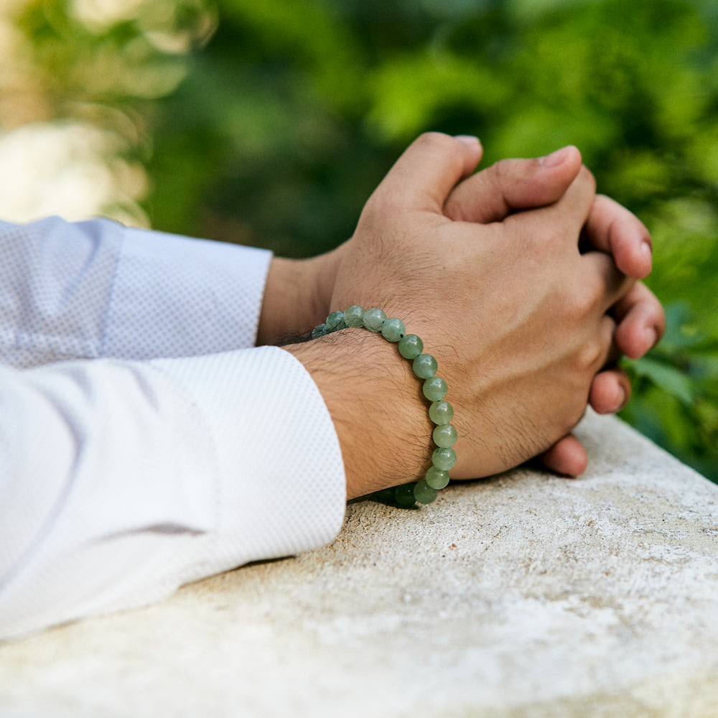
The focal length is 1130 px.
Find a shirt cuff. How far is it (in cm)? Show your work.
Location: (266, 454)
Edges: (240, 351), (290, 553)
Span in the image = √((290 - 240)² + (553 - 351)²) = 208 px
Real span ≈ 7.5 cm
Depth = focal length × real span / span in the image = 1130 × 7.5 / 208 = 40.7 cm
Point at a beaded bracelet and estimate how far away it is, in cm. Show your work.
Location: (429, 391)
Edges: (373, 309), (442, 487)
Span in the image = √((442 - 373)² + (487 - 309)²) = 191 px
Real span ≈ 7.7 cm
Depth = focal length × real span / span in the image = 1130 × 7.7 / 191 = 45.6 cm
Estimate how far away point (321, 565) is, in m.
0.416
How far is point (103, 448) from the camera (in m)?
0.379
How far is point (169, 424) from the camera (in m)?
0.389
